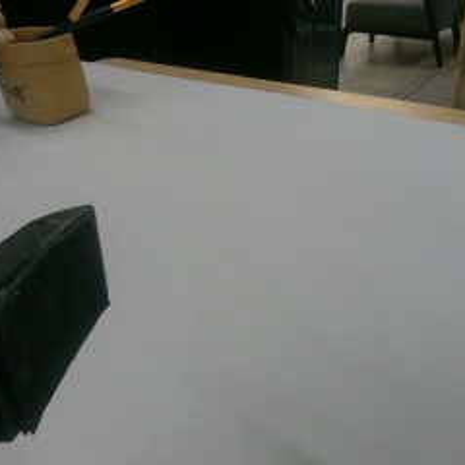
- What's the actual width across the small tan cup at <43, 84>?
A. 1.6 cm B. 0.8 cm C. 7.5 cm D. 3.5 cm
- C
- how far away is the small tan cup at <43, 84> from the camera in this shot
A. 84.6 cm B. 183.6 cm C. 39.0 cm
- C
